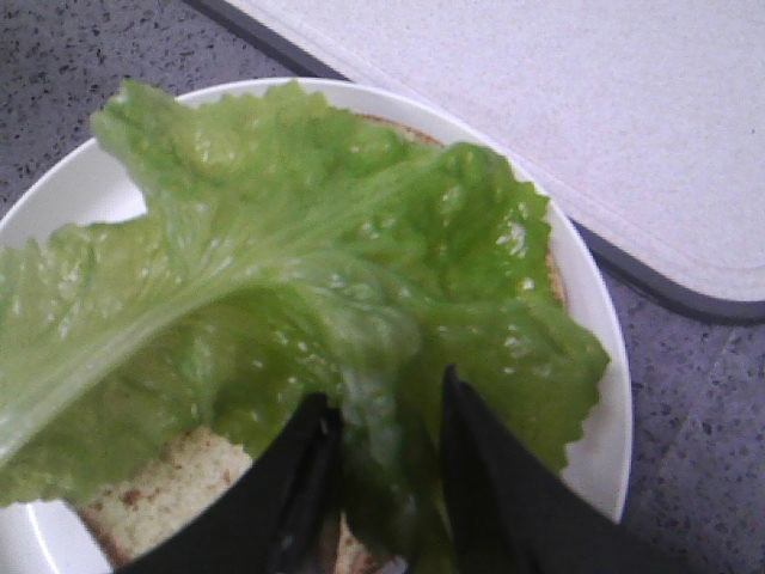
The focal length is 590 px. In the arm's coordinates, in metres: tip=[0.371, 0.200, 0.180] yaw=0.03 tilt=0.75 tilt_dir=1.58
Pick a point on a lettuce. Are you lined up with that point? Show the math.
Lettuce: pixel (300, 251)
Going straight down, the gripper lands at: (394, 434)
Offset right in the image ≈ -0.018 m
Offset up in the image ≈ 0.034 m
Image right, in the arm's axes = (cos(yaw), sin(yaw)) = (cos(0.03), sin(0.03)) = (1.000, 0.030)
Image up, in the arm's axes = (-sin(yaw), cos(yaw)) = (-0.030, 1.000)
Move = offset right × image right + offset up × image up = -0.018 × (1.000, 0.030) + 0.034 × (-0.030, 1.000) = (-0.019, 0.033) m
Target = tip + move = (0.371, 0.200) + (-0.019, 0.033) = (0.352, 0.233) m
Distance to move = √((-0.019)² + 0.033²) = 0.038 m
Lined up (within 0.02 m)? 0.038 ≥ 0.02, so no
